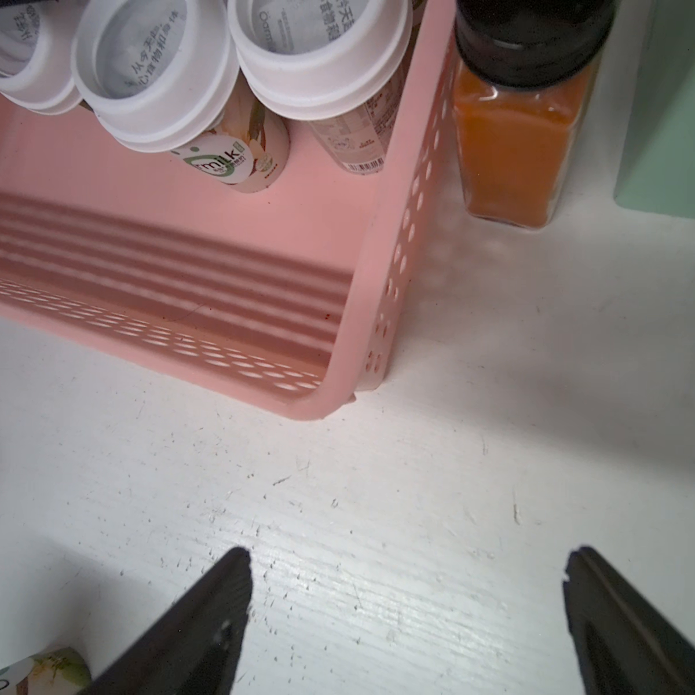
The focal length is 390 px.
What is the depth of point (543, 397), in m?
0.19
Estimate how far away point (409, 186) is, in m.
0.12
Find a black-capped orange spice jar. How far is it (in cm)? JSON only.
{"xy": [518, 138], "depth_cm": 13.3}
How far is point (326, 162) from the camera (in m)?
0.22
